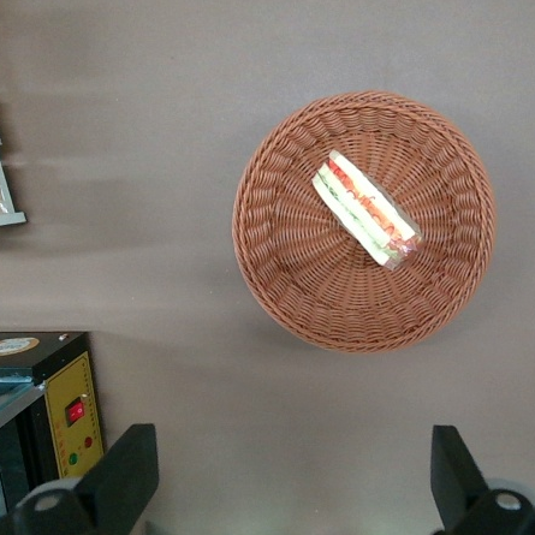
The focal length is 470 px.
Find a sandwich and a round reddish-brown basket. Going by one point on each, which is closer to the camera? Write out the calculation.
Sandwich: pixel (364, 212), depth ~ 47.2 cm
Round reddish-brown basket: pixel (293, 290), depth ~ 58.0 cm
Depths: 47.2 < 58.0
Closer to the camera: sandwich
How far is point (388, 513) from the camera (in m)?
0.676
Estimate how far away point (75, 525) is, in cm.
9.6
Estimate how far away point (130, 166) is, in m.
0.565
